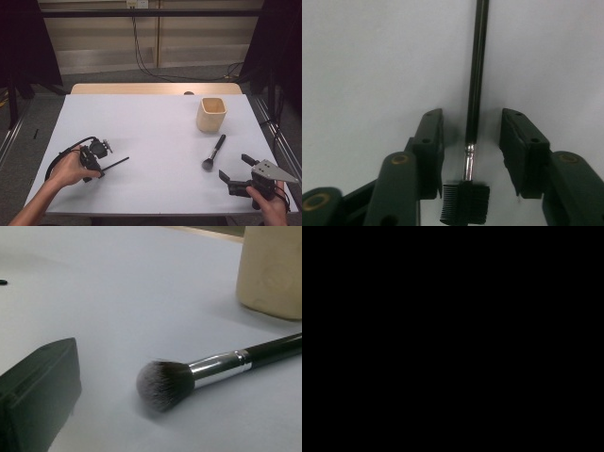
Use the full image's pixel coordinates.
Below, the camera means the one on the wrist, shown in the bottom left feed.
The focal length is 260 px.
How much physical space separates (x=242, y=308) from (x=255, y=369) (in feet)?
0.306

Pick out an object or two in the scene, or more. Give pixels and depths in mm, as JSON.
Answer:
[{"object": "cream cup", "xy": [294, 254], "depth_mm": 207}, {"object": "powder brush", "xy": [212, 368], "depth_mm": 185}]

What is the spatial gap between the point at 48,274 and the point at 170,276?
0.543 ft

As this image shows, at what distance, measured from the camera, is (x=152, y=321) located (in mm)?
261

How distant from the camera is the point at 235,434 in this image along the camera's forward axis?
0.160m

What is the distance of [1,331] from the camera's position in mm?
262

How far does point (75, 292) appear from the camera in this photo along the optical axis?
1.037 ft

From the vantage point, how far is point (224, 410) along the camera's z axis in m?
0.175

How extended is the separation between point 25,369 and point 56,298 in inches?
10.04

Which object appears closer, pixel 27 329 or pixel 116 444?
pixel 116 444

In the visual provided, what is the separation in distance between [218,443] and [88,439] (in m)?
0.082

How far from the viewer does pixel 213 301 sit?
0.286 metres

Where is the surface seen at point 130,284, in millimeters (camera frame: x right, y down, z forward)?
(-26, -68, 325)

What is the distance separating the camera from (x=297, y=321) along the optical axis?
0.248 meters

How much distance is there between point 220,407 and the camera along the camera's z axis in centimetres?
17.7

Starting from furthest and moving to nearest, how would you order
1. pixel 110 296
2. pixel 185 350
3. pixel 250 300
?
pixel 110 296
pixel 250 300
pixel 185 350

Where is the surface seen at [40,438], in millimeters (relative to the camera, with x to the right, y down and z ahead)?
(-28, 26, 70)
